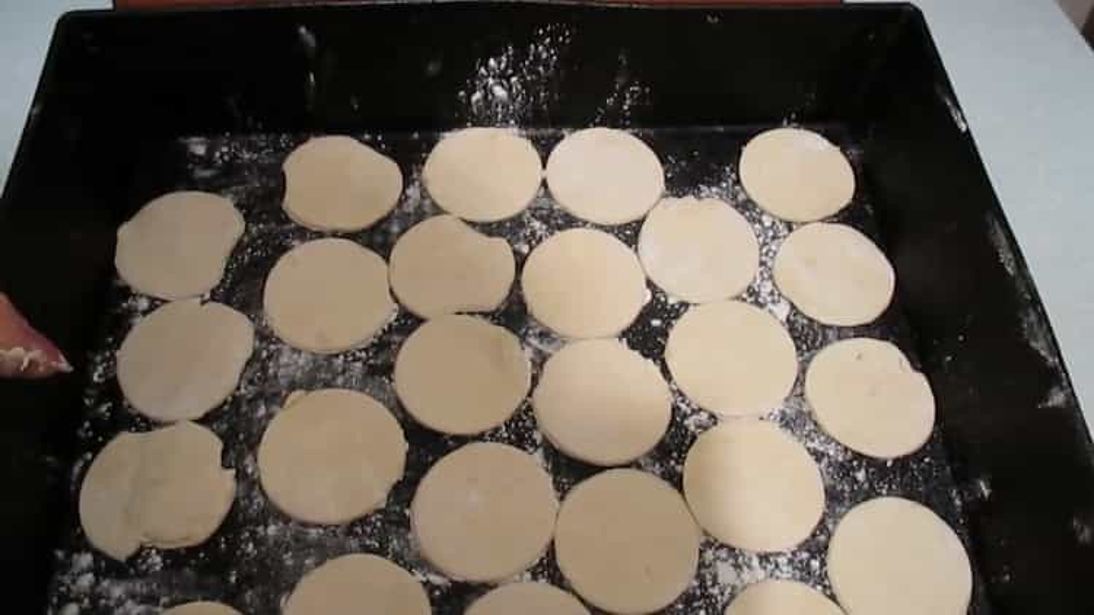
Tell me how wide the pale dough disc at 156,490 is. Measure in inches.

2.8

